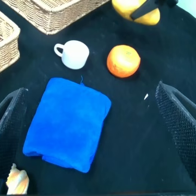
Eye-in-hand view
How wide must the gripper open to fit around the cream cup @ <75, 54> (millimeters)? Around 62mm.
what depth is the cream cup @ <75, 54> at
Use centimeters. Around 36.6cm.
